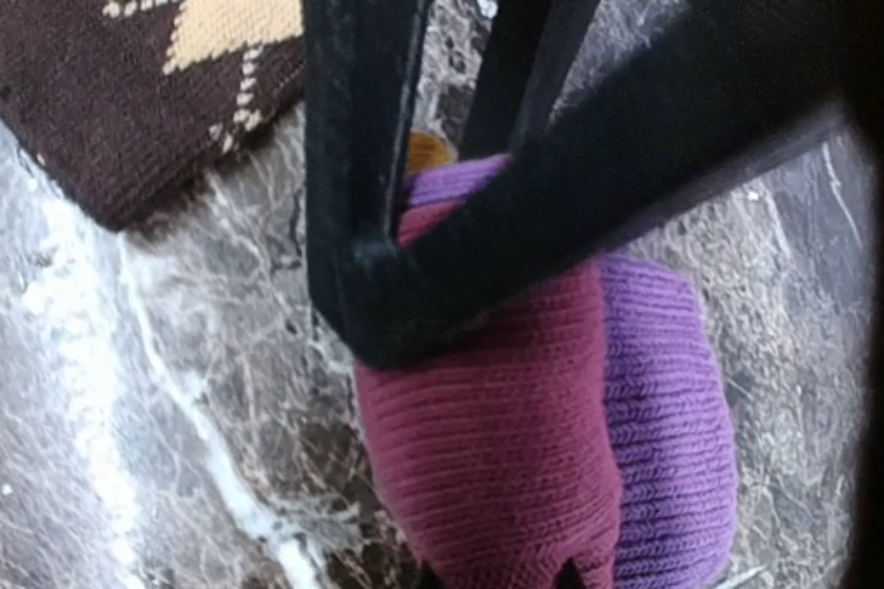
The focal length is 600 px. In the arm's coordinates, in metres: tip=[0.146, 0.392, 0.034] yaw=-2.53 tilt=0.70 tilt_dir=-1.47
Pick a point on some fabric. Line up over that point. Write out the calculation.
Fabric: pixel (131, 44)
Where the gripper would land: (433, 502)
Error right in the picture ≈ -0.054 m
Error up in the picture ≈ 0.078 m
Picture right, in the arm's axes = (cos(yaw), sin(yaw)) = (cos(-2.53), sin(-2.53)) = (-0.819, -0.574)
Picture up, in the arm's axes = (-sin(yaw), cos(yaw)) = (0.574, -0.819)
Move = error right × picture right + error up × picture up = -0.054 × (-0.819, -0.574) + 0.078 × (0.574, -0.819) = (0.089, -0.033) m
Goal = tip + move = (0.146, 0.392) + (0.089, -0.033) = (0.235, 0.359) m
Distance to move = √(0.089² + (-0.033)²) = 0.095 m
Already lined up (within 0.02 m)? 0.095 ≥ 0.02, so no
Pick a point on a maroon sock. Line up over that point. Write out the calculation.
Maroon sock: pixel (487, 438)
Where the gripper would land: (433, 502)
Error right in the picture ≈ -0.005 m (as if seen from straight overhead; perspective puts the point's pixel right of the landing spot)
Error up in the picture ≈ 0.018 m
Picture right, in the arm's axes = (cos(yaw), sin(yaw)) = (cos(-2.53), sin(-2.53)) = (-0.819, -0.574)
Picture up, in the arm's axes = (-sin(yaw), cos(yaw)) = (0.574, -0.819)
Move = error right × picture right + error up × picture up = -0.005 × (-0.819, -0.574) + 0.018 × (0.574, -0.819) = (0.014, -0.012) m
Goal = tip + move = (0.146, 0.392) + (0.014, -0.012) = (0.160, 0.380) m
Distance to move = √(0.014² + (-0.012)²) = 0.018 m
Already lined up (within 0.02 m)? 0.018 < 0.02, so yes
